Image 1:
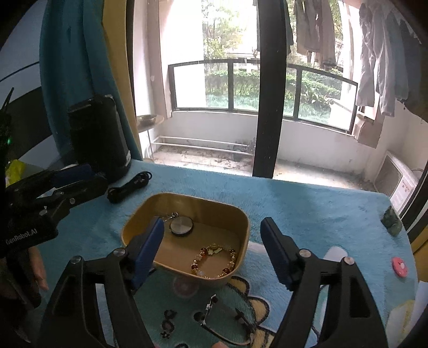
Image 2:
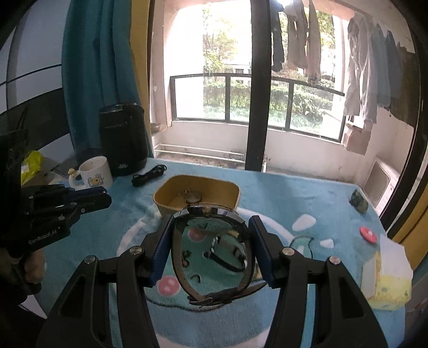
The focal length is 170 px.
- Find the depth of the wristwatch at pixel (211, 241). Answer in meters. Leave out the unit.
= 0.277
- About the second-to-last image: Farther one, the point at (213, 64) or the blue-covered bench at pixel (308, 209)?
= point at (213, 64)
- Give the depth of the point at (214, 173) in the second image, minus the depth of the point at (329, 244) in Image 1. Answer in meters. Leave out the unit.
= 0.279
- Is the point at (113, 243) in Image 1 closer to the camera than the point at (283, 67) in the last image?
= yes
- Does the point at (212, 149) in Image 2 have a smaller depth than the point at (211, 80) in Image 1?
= no
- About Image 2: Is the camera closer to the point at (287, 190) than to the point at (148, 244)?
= no
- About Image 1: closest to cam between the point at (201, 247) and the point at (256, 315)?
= point at (256, 315)
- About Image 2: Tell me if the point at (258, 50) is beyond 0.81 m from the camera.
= no
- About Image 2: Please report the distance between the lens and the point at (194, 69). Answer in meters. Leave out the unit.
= 1.671
